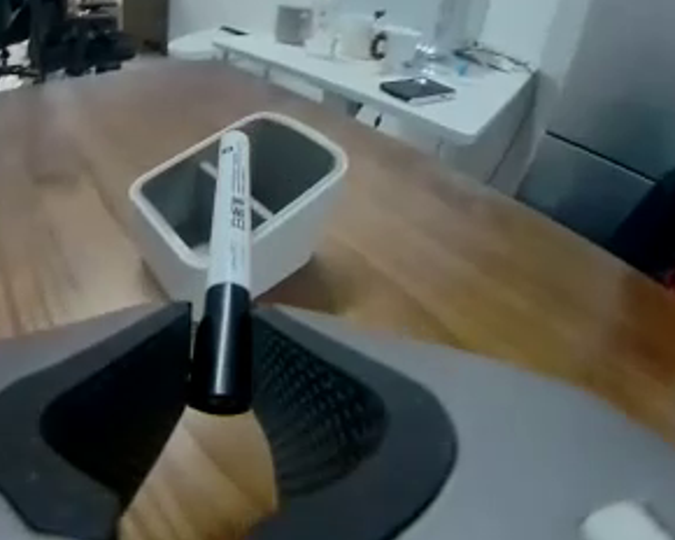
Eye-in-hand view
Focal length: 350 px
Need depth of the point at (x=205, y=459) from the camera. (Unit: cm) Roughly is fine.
about 17 centimetres
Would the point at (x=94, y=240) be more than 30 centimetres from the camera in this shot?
no
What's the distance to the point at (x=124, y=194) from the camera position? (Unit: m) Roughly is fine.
about 0.27 metres
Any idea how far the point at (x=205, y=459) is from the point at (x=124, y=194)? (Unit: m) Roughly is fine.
about 0.23 metres
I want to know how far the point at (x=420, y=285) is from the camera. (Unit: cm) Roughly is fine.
about 30 centimetres
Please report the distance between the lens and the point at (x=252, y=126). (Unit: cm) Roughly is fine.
about 25 centimetres
